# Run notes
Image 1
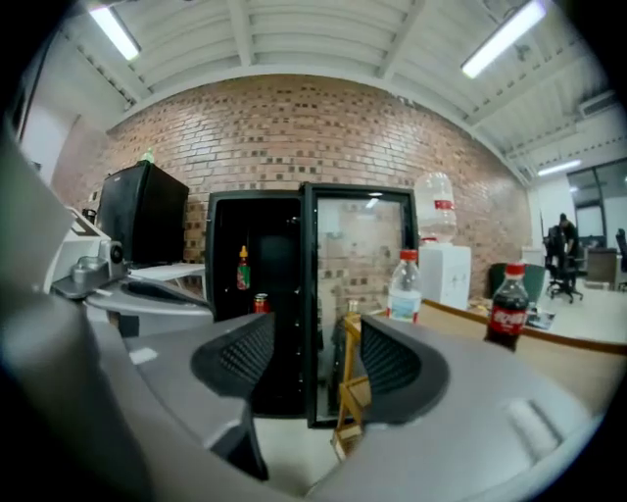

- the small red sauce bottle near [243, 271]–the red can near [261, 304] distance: 15.0 centimeters
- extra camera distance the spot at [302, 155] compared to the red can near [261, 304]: 34.6 centimeters
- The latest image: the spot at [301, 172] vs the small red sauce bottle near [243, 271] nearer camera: the small red sauce bottle near [243, 271]
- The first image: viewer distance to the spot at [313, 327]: 42.7 centimeters
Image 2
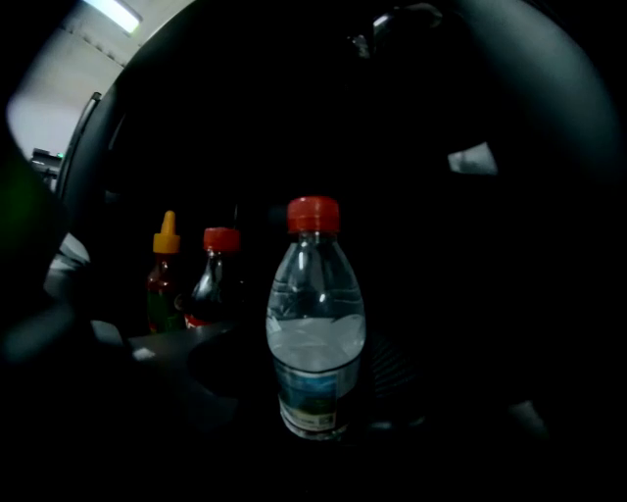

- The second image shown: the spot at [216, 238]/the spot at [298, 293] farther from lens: the spot at [216, 238]
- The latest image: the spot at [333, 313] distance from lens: 6.3 centimeters
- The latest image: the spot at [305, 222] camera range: 7.5 centimeters
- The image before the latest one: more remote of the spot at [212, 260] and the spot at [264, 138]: the spot at [264, 138]
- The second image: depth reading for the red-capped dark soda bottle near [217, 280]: 9.3 centimeters
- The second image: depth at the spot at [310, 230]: 7.5 centimeters
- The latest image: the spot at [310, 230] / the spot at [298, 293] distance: 3.2 centimeters
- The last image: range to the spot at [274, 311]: 7.1 centimeters
